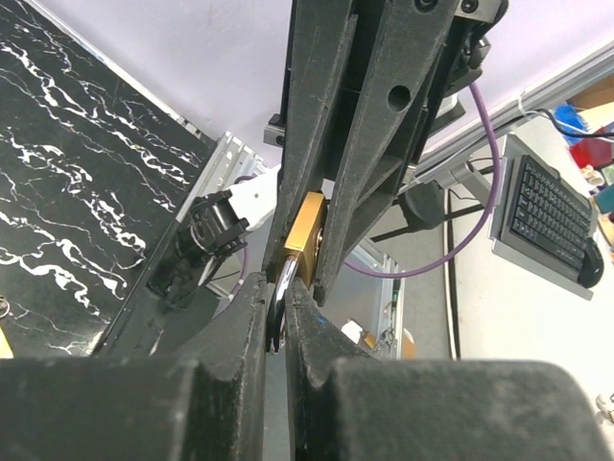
which farther pixel (509, 346) or pixel (91, 228): Pixel (509, 346).
lens-to-pixel (530, 183) distance: 687 mm.
the silver shackle near (284, 284) distance to camera: 132 mm.
camera proximity pixel (183, 49) vs pixel (67, 243): Pixel (67, 243).
Euclidean distance pixel (530, 183) to the silver shackle near (284, 284): 671 mm.
real distance pixel (509, 346) to pixel (91, 228): 2448 mm.
pixel (428, 23) ↔ pixel (183, 49) distance: 676 mm.
d(pixel (67, 243), pixel (352, 134)): 512 mm.
